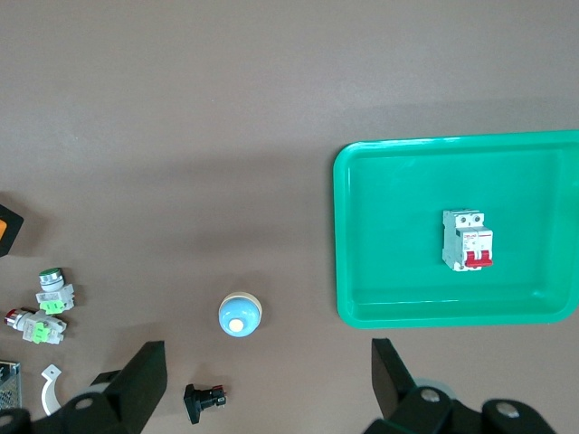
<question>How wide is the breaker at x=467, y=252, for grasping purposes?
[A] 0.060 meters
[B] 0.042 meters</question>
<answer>A</answer>
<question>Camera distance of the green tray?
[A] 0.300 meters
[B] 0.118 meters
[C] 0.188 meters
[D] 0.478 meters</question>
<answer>D</answer>
